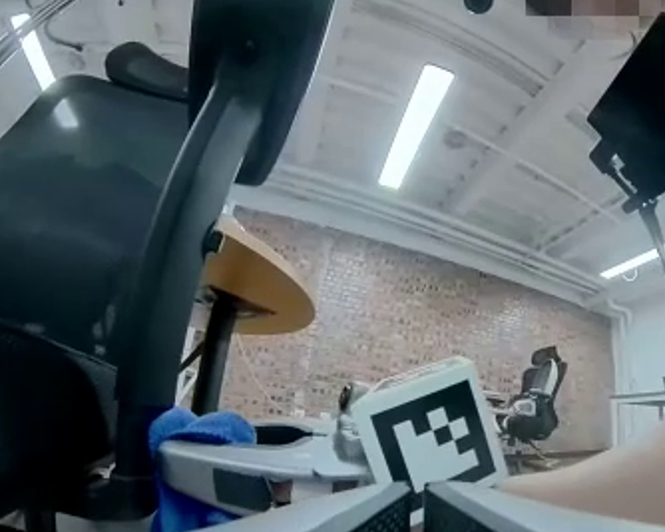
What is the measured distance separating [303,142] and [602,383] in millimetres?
4979

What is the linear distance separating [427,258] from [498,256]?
0.952 metres

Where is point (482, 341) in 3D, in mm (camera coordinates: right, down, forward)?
(1695, 833, 3038)

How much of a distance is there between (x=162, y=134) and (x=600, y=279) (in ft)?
15.683

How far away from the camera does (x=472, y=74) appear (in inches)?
82.33

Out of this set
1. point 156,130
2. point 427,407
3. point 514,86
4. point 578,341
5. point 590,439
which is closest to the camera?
point 427,407

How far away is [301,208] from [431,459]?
336.5cm

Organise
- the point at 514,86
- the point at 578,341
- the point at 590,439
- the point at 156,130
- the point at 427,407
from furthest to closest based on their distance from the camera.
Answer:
the point at 578,341, the point at 590,439, the point at 514,86, the point at 156,130, the point at 427,407

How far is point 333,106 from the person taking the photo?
2.656 metres

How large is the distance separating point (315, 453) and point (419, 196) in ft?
11.528

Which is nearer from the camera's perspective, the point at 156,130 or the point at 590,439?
the point at 156,130

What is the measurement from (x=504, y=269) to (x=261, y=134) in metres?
3.952

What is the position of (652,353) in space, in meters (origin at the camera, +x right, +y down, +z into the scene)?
(4.222, 0.989, 2.466)

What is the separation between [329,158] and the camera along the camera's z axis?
320.1cm

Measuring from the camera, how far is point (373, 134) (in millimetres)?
2814

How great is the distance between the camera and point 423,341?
2947mm

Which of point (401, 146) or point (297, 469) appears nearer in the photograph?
point (297, 469)

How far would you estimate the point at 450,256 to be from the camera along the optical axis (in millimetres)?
3438

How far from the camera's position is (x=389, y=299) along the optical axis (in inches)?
122.34

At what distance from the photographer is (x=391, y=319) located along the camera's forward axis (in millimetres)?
3011

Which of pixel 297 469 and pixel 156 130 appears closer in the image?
pixel 297 469

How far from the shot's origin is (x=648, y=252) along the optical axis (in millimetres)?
2201

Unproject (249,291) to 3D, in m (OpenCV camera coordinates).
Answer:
(-0.202, 0.059, 0.745)
